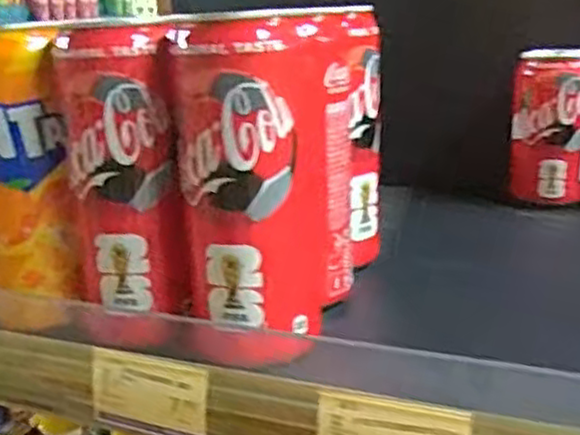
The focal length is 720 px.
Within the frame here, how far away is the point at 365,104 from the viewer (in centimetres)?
44.2

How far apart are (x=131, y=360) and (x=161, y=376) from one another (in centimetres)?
2.0

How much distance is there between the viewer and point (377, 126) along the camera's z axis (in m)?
0.46

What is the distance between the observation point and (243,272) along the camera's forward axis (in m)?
0.33

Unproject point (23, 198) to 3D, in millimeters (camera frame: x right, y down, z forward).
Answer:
(-139, -10, 373)

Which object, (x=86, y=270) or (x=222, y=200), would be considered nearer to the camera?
(x=222, y=200)

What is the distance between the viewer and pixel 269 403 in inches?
13.53

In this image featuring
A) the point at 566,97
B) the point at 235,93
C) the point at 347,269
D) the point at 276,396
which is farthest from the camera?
the point at 566,97

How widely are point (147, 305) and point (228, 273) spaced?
2.20 inches

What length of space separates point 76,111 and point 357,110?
17.1 centimetres

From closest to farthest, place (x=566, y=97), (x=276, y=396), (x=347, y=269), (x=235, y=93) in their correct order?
(x=235, y=93)
(x=276, y=396)
(x=347, y=269)
(x=566, y=97)

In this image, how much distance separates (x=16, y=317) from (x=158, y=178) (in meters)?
0.12

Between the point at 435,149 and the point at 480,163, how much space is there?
47mm

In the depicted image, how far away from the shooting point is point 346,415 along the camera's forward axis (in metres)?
0.31

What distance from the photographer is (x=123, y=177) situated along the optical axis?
0.34 m

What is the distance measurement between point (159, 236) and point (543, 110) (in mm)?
353

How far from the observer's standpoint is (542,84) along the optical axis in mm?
569

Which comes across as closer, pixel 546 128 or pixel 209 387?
pixel 209 387

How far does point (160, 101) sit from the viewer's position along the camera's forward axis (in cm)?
33.7

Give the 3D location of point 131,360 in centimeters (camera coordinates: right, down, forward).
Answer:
(-7.9, 7.1, 35.4)

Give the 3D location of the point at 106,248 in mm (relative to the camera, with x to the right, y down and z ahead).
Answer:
(-91, 15, 354)

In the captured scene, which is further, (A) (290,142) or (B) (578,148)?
(B) (578,148)

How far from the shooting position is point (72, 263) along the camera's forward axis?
1.240 feet
